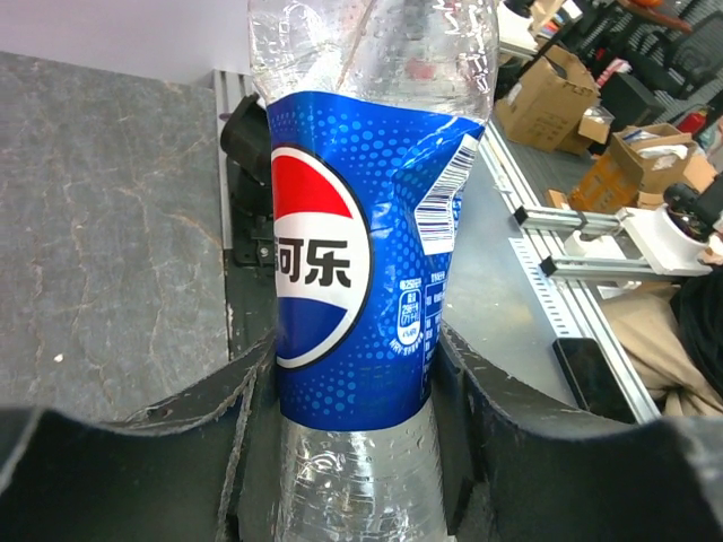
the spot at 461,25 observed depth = 9.7 cm
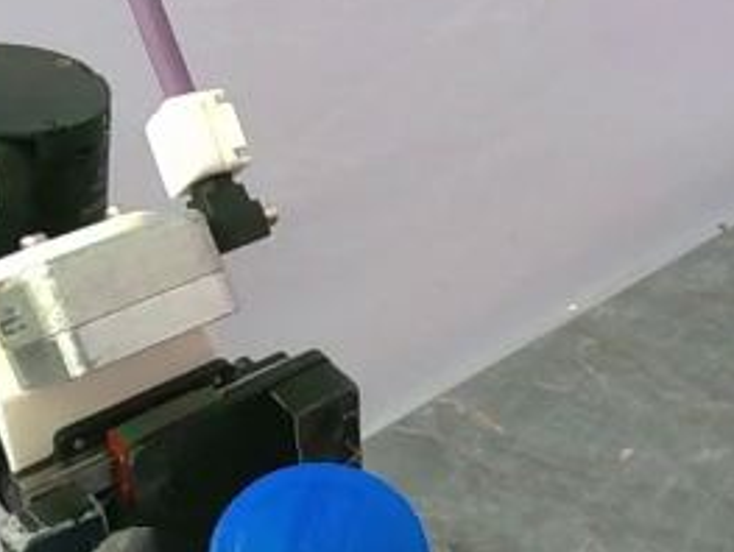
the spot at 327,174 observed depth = 79.4 cm
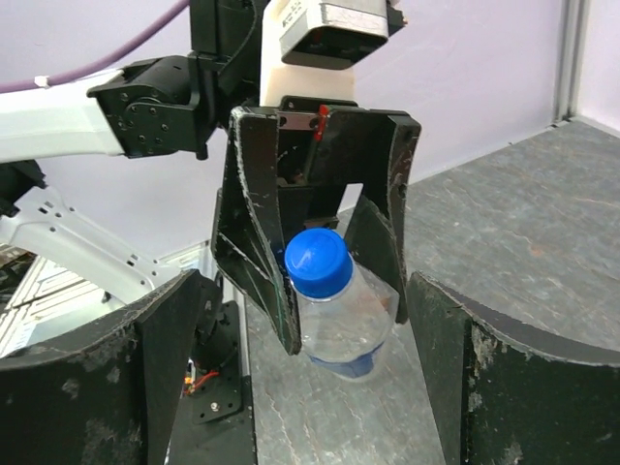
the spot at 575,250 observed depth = 51.0 cm
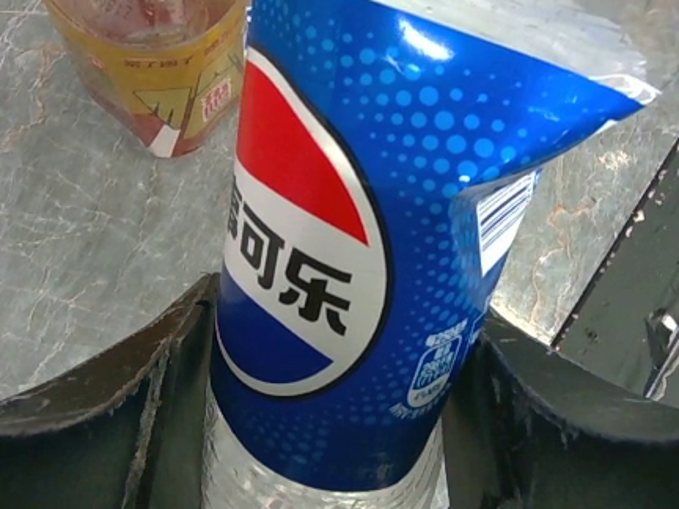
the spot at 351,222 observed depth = 8.6 cm
